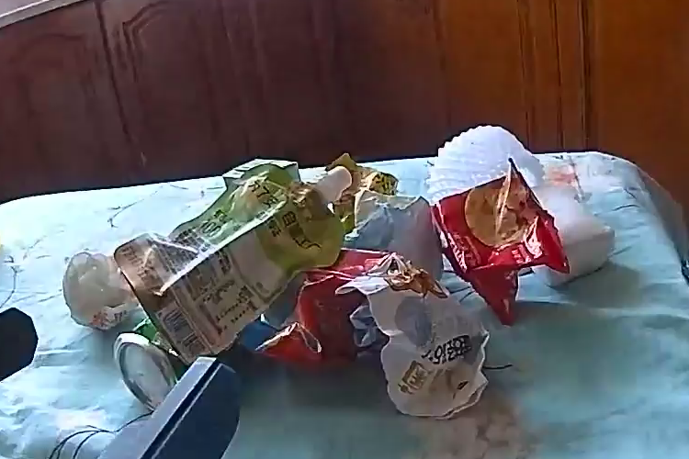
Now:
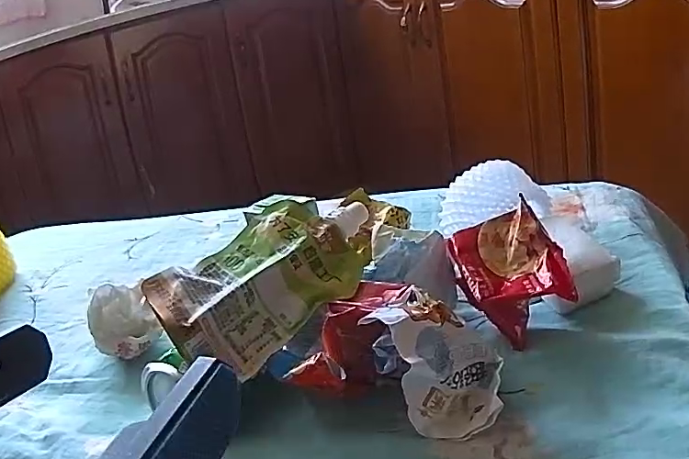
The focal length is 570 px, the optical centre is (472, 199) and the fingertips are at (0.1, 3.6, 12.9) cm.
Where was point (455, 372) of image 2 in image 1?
[437, 345]
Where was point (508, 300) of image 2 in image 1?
[496, 271]
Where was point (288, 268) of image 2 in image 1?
[265, 235]
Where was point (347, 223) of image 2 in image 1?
[329, 188]
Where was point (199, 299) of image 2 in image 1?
[173, 267]
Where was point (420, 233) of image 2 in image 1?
[405, 199]
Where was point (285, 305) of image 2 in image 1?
[262, 273]
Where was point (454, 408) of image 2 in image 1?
[436, 384]
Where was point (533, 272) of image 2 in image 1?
[522, 241]
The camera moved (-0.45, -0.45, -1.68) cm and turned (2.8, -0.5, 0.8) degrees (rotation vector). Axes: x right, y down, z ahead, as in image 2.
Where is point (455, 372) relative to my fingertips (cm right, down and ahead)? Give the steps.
In image 1: (437, 345)
Lens distortion: small
With the camera's turn undone = (437, 345) rotated by (-2.8, 0.5, -0.8) degrees = (444, 375)
Shift in x = 444 - 455 = -11 px
Pixels from centre = 444 - 472 = -28 px
Depth = (focal length * move right - pixels from centre * move ahead) / shift = (570 * (-0.45) - (-28) * (-1.68)) / (-11) = (-256.5 - 47.04) / (-11) = -303.54 / (-11) = 27.6 cm
Right of the camera ≈ -0.9 cm
Down from the camera ≈ 8.6 cm
Offset = (right, down, depth) - fingertips = (-0.9, 8.6, 27.6) - (0.1, 3.6, 12.9) = (-1.0, 5.0, 14.7) cm
Would closing now pinch that exact spot? no
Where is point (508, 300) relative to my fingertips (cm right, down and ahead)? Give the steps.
In image 1: (496, 271)
Lens distortion: small
With the camera's turn undone = (496, 271) rotated by (-2.8, 0.5, -0.8) degrees = (502, 299)
Shift in x = 502 - 508 = -6 px, too small to triangulate
Estimated depth ≈ 32.2 cm
Right of the camera = (x - centre x) * depth / focal length = (508 - 472) * 32.2 / 570 = 2.0 cm
Down from the camera = (y - centre y) * depth / focal length = (300 - 199) * 32.2 / 570 = 5.7 cm
Offset = (right, down, depth) - fingertips = (2.0, 5.7, 32.2) - (0.1, 3.6, 12.9) = (1.9, 2.1, 19.3) cm
Would closing now pinch that exact spot? no
